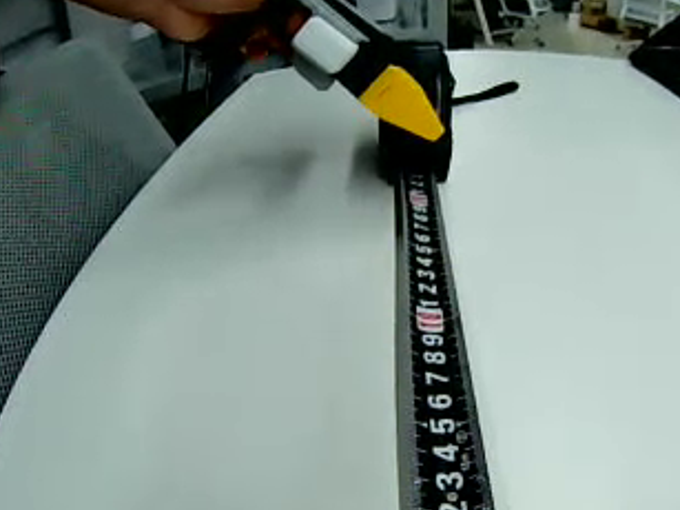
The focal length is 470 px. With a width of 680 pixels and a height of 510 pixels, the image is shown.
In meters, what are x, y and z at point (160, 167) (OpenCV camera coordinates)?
(-0.180, -0.088, 0.436)

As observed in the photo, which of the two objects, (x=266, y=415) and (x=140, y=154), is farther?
(x=140, y=154)

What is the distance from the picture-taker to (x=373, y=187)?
30.1 centimetres

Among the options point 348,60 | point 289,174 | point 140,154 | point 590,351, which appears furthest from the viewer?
point 140,154

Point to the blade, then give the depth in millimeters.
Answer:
[437, 420], 138 millimeters

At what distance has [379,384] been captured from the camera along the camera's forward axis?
17.3cm

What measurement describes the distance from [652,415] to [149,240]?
0.298 meters

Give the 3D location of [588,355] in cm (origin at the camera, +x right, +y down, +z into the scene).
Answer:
(9.8, 4.0, 16.5)

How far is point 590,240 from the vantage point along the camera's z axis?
225 mm

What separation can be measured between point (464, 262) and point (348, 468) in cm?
11.8

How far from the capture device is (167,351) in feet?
0.680

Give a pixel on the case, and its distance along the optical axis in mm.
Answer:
[417, 162], 283 mm

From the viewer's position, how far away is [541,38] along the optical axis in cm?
371.8

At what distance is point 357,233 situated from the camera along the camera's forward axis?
0.258 metres

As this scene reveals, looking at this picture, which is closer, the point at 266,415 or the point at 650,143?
the point at 266,415

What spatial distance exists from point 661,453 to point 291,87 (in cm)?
53.5

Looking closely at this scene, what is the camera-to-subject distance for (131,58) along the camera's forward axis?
4.261 feet

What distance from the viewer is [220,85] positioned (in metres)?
1.118
